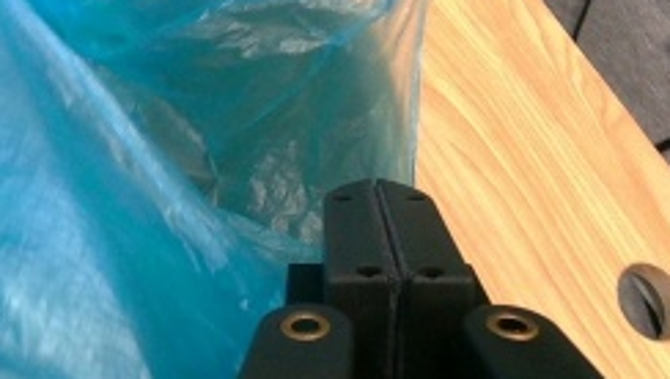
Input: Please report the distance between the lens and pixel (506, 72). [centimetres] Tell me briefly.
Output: Close to 41.9 cm.
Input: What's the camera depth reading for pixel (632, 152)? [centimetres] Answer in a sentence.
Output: That's 42.2 cm.
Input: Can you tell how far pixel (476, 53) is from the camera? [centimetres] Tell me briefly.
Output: Depth: 41.8 cm.
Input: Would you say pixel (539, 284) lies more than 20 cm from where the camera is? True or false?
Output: True.
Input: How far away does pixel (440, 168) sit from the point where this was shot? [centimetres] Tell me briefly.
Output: Close to 37.2 cm.
